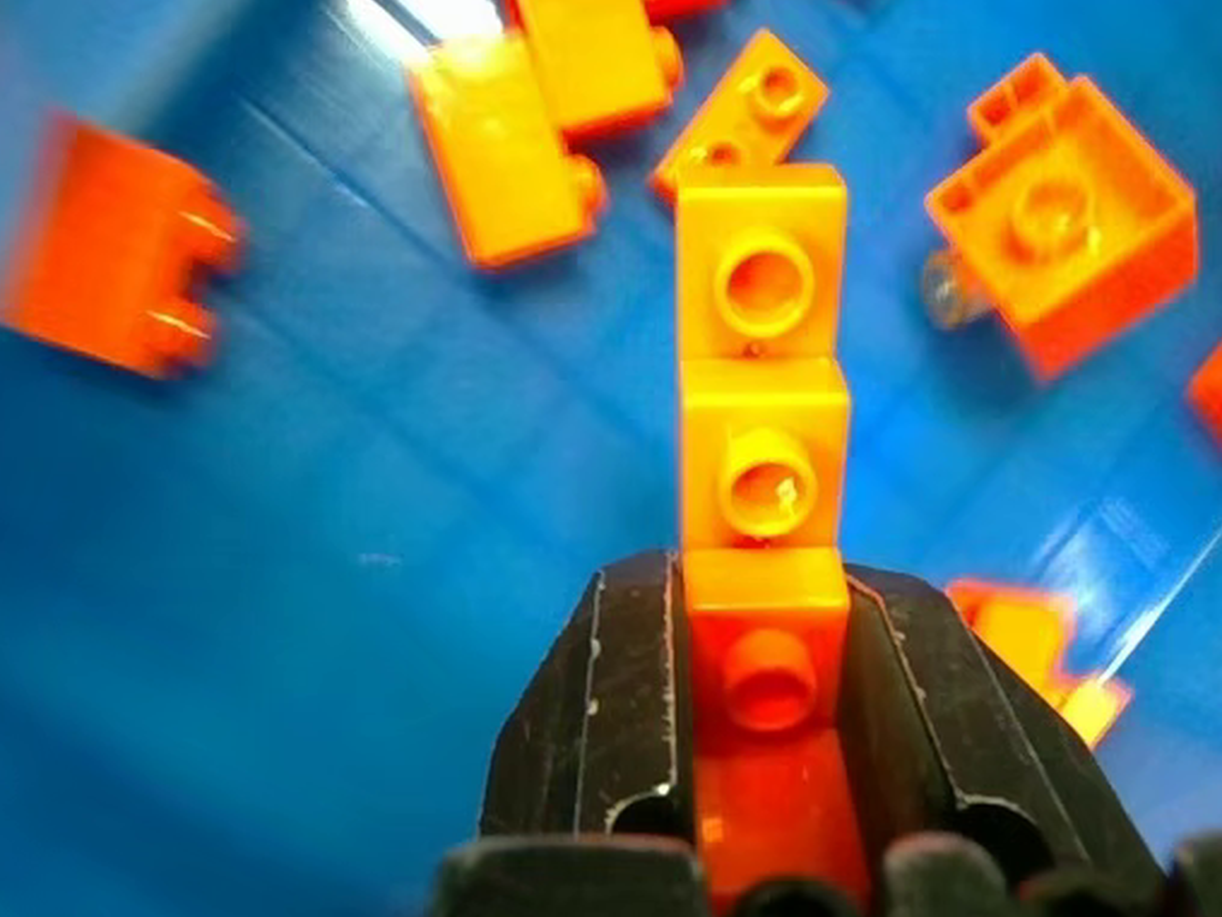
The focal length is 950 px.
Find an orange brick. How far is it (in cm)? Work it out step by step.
Pixel: (525, 198)
Edges: (436, 167), (555, 128)
Apparent size = √((555 − 436)² + (167 − 128)²) = 125 px
Real size ≈ 2.0 cm
Distance from the camera = focal length × real size ÷ apparent size = 950 × 2.0 ÷ 125 = 15.2 cm
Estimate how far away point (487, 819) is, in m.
0.067
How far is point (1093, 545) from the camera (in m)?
0.194
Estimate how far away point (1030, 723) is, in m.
0.075
